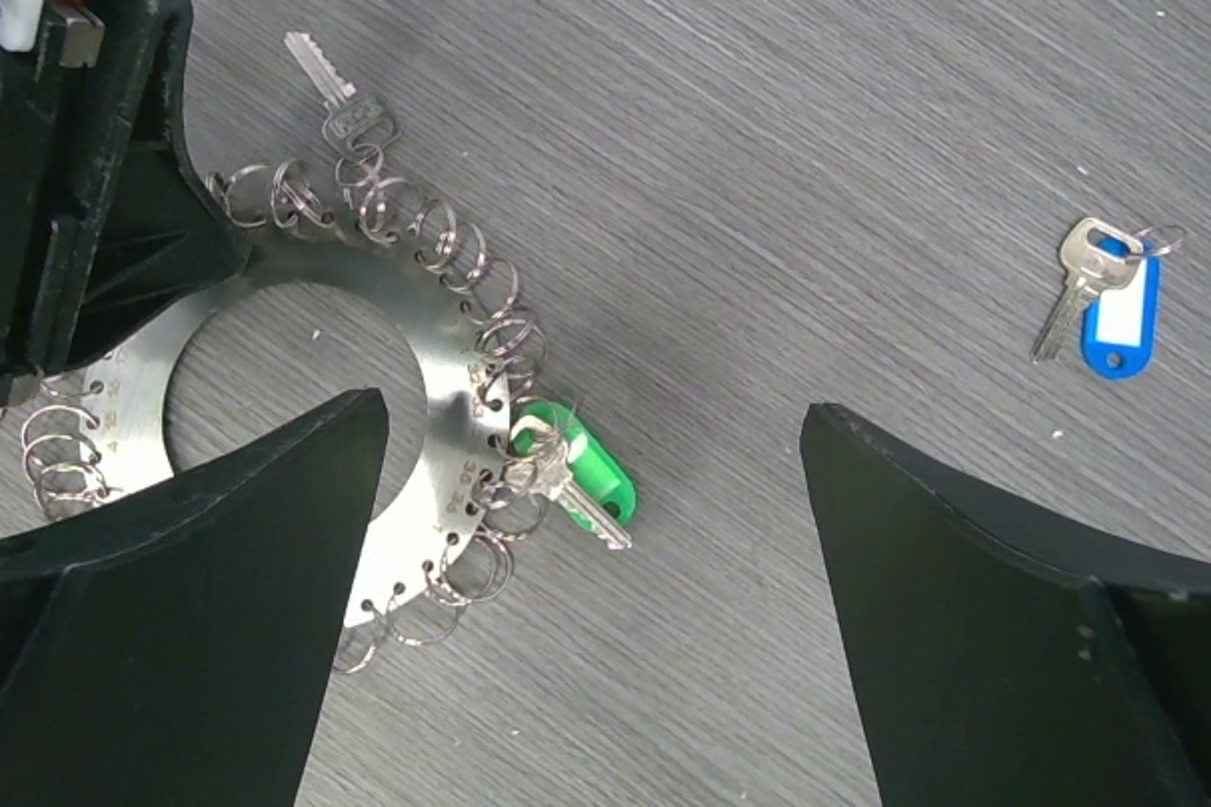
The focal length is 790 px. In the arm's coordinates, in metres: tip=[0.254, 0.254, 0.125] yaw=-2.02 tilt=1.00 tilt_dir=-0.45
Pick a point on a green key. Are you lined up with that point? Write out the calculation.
Green key: pixel (592, 466)
Going straight down, the gripper lands at: (594, 423)
Error right in the image ≈ 0.000 m
Error up in the image ≈ -0.013 m
Image right, in the arm's axes = (cos(yaw), sin(yaw)) = (cos(-2.02), sin(-2.02)) = (-0.434, -0.901)
Image up, in the arm's axes = (-sin(yaw), cos(yaw)) = (0.901, -0.434)
Move = error right * image right + error up * image up = 0.000 * (-0.434, -0.901) + (-0.013) * (0.901, -0.434) = (-0.012, 0.006) m
Target = tip + move = (0.254, 0.254) + (-0.012, 0.006) = (0.242, 0.260) m
Length of the move = sqrt((-0.012)^2 + 0.006^2) = 0.013 m
Lined up (within 0.02 m)? 0.013 < 0.02, so yes
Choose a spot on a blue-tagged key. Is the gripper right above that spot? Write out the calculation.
Blue-tagged key: pixel (1122, 318)
Going straight down, the gripper lands at: (594, 423)
Error right in the image ≈ 0.177 m
Error up in the image ≈ 0.036 m
Image right, in the arm's axes = (cos(yaw), sin(yaw)) = (cos(-2.02), sin(-2.02)) = (-0.434, -0.901)
Image up, in the arm's axes = (-sin(yaw), cos(yaw)) = (0.901, -0.434)
Move = error right * image right + error up * image up = 0.177 * (-0.434, -0.901) + 0.036 * (0.901, -0.434) = (-0.044, -0.175) m
Target = tip + move = (0.254, 0.254) + (-0.044, -0.175) = (0.210, 0.079) m
Length of the move = sqrt((-0.044)^2 + (-0.175)^2) = 0.180 m
Lined up (within 0.02 m)? 0.180 >= 0.02, so no
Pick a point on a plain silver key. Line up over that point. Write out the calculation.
Plain silver key: pixel (1094, 272)
Going straight down, the gripper lands at: (594, 423)
Error right in the image ≈ 0.167 m
Error up in the image ≈ 0.052 m
Image right, in the arm's axes = (cos(yaw), sin(yaw)) = (cos(-2.02), sin(-2.02)) = (-0.434, -0.901)
Image up, in the arm's axes = (-sin(yaw), cos(yaw)) = (0.901, -0.434)
Move = error right * image right + error up * image up = 0.167 * (-0.434, -0.901) + 0.052 * (0.901, -0.434) = (-0.026, -0.173) m
Target = tip + move = (0.254, 0.254) + (-0.026, -0.173) = (0.228, 0.081) m
Length of the move = sqrt((-0.026)^2 + (-0.173)^2) = 0.175 m
Lined up already (within 0.02 m)? 0.175 >= 0.02, so no
